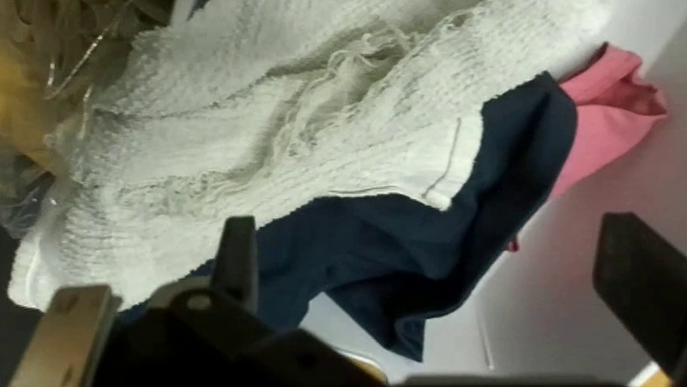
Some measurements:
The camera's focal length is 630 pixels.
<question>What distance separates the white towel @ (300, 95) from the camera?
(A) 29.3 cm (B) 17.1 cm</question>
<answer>(A) 29.3 cm</answer>
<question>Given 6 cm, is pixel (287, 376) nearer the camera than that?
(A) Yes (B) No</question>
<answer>(B) No</answer>
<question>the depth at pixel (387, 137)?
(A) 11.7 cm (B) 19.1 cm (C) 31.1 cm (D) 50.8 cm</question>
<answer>(C) 31.1 cm</answer>
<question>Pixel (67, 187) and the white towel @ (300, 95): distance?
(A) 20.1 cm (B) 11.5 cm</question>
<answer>(B) 11.5 cm</answer>
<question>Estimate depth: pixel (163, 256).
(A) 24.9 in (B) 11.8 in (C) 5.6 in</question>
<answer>(B) 11.8 in</answer>
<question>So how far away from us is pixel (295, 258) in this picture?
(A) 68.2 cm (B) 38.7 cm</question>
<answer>(B) 38.7 cm</answer>
